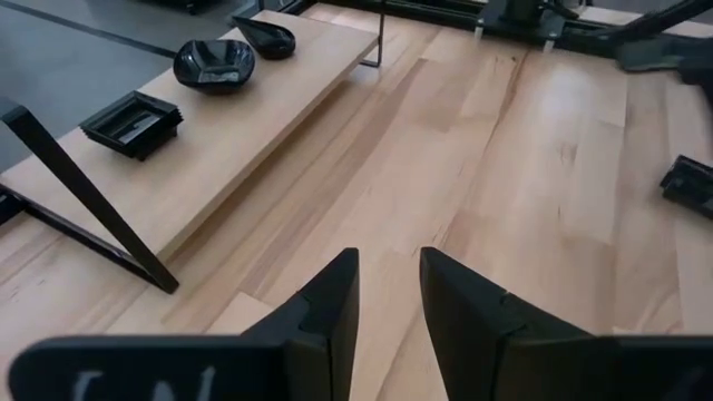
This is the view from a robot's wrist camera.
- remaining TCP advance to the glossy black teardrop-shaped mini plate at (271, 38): 39 cm
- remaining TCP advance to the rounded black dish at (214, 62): 33 cm
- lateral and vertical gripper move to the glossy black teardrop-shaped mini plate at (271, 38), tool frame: 12 cm to the left / 10 cm up
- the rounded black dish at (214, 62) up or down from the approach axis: Up
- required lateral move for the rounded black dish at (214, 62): Left
